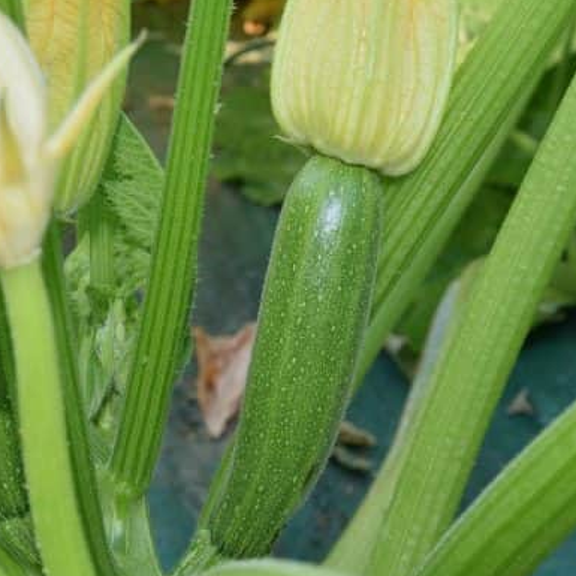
- I'm curious how wide the young green zucchini at (298, 361) is. In cm, please.
- Roughly 2.9 cm
- what length is the young green zucchini at (298, 361)
In cm, please.
- Roughly 11.6 cm
